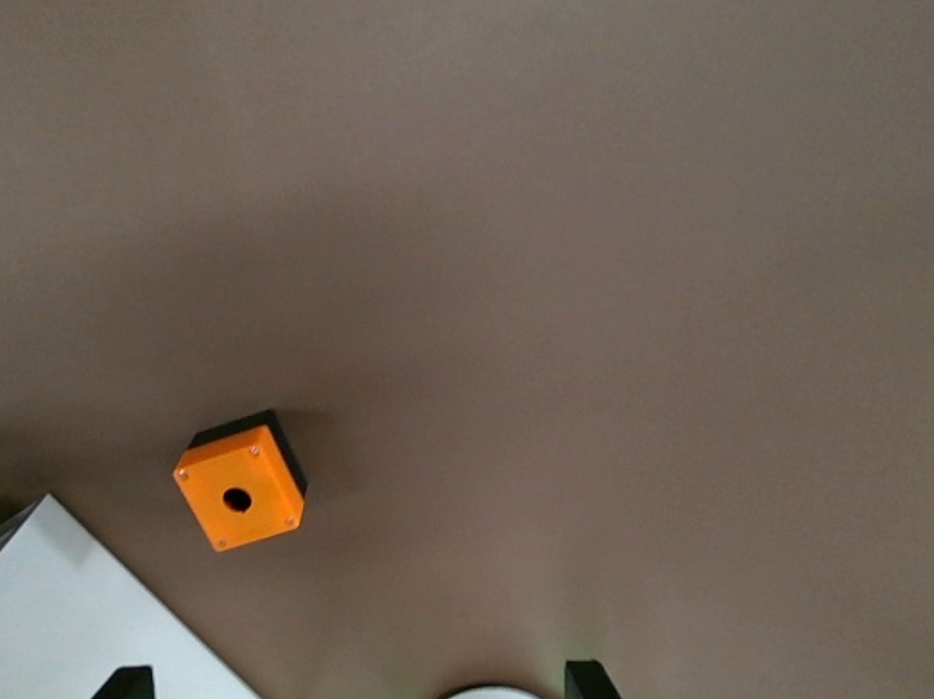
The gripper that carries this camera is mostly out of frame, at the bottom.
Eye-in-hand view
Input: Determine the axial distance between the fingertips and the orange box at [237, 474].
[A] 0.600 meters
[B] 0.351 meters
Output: B
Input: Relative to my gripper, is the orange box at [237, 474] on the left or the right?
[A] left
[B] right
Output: A
